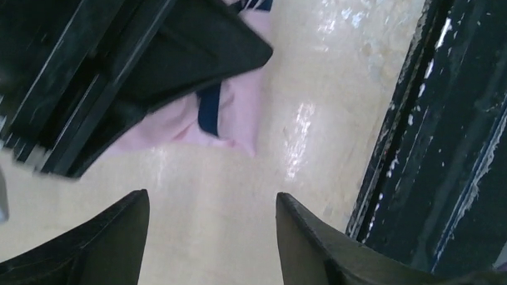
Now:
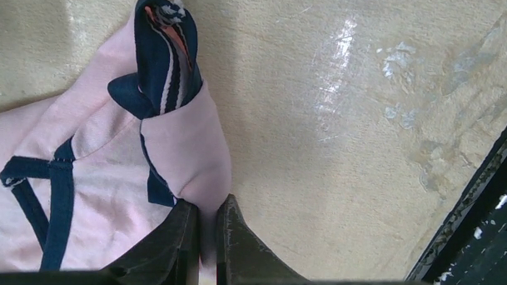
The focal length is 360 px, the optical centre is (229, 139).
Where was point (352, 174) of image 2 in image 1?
[323, 63]
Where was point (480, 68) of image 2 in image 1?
out of view
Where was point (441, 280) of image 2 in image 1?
[391, 168]
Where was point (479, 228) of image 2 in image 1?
[411, 115]
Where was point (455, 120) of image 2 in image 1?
[384, 23]
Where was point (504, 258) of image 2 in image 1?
[431, 145]
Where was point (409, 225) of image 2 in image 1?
[363, 113]
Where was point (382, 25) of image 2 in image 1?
out of view
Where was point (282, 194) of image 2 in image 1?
[276, 78]
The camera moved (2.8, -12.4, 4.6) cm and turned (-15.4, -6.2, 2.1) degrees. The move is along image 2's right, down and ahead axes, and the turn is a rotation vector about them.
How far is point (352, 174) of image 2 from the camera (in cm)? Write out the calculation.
Same point in image 1: (323, 63)
Lens distortion: small
Without the rotation = (323, 63) rotated by (15.4, 6.2, -2.1) degrees = (373, -57)
Parallax in y = -57 - 174 = -231 px
Pixels from centre = -57 - 139 = -196 px
Depth = (focal length × move down - pixels from centre × move ahead) / parallax = (360 × (-12.4) - (-196) × 4.6) / (-231) = (-4464 - (-901.6)) / (-231) = -3562.4 / (-231) = 15.4 cm
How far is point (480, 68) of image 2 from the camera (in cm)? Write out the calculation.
Same point in image 1: out of view, so can't triangulate
Depth ≈ 12.7 cm
